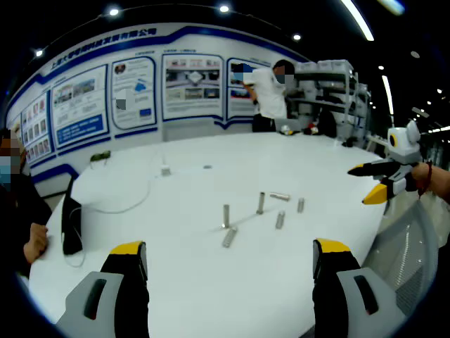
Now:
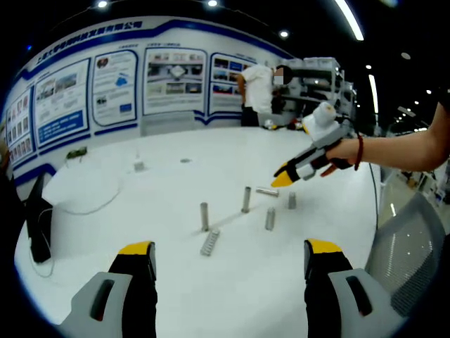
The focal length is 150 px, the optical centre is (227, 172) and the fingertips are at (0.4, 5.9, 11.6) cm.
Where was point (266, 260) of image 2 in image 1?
[278, 257]
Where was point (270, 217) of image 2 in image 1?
[281, 219]
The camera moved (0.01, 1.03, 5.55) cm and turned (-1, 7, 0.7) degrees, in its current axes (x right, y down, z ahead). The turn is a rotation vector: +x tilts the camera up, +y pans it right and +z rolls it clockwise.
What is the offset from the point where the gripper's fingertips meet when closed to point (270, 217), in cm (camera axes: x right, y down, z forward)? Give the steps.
Same point in image 1: (281, 219)
Lens distortion: too large to triangulate
Depth by eye ≈ 27.6 cm
Right of the camera ≈ 8.3 cm
Down from the camera ≈ 8.9 cm
Offset = (right, down, depth) - fingertips = (8.3, 8.9, 27.6) - (0.4, 5.9, 11.6) = (7.9, 3.0, 16.0) cm
Is that point where the fingertips would close? no
